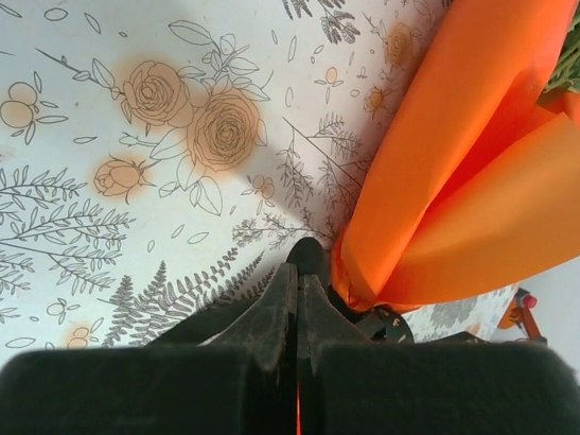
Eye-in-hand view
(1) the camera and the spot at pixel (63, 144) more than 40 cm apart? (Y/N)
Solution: N
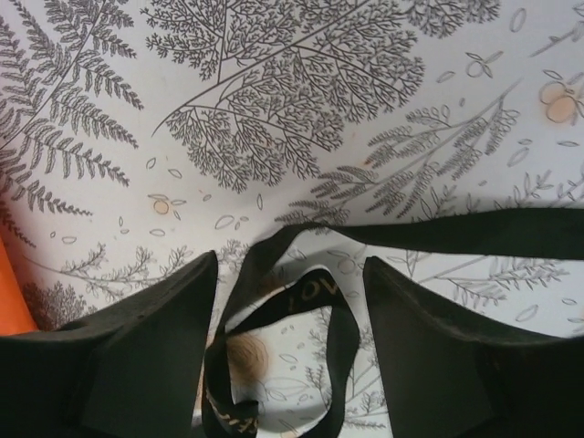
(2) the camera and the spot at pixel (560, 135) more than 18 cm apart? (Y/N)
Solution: N
